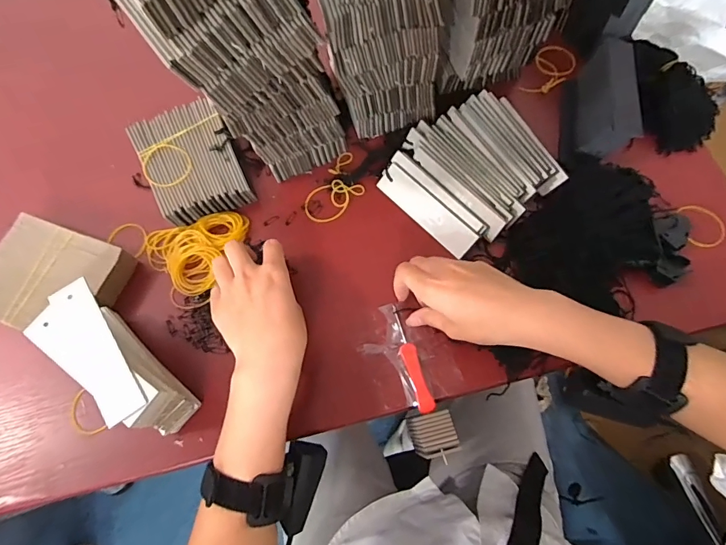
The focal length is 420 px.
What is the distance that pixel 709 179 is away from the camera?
1.508 ft

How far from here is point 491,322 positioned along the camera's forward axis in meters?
0.336

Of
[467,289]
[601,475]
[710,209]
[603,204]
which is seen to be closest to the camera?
[467,289]

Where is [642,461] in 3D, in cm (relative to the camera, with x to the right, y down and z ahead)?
(66.4, 44.9, 99.4)

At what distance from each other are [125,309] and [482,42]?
1.488 feet

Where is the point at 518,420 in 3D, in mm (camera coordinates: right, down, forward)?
(226, 216, 609)

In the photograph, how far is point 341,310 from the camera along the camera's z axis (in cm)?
42.4

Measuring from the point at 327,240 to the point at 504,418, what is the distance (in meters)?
0.375

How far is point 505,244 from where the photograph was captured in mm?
436

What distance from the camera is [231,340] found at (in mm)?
348

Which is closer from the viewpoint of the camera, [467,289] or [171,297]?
[467,289]

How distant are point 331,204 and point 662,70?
1.310 feet

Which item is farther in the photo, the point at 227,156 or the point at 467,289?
the point at 227,156

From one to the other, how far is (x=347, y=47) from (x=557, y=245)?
0.273 metres

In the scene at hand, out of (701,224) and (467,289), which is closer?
(467,289)

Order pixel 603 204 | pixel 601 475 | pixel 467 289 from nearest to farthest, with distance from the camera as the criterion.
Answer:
pixel 467 289 → pixel 603 204 → pixel 601 475

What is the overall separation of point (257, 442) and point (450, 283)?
19.8 cm

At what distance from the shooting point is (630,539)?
2.996ft

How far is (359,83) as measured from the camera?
0.418m

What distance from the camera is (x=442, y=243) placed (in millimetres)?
442

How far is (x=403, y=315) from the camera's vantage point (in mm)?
418

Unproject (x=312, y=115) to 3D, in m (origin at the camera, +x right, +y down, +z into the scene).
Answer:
(-0.050, -0.154, 0.411)

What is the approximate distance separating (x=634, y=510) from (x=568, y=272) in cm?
83.9
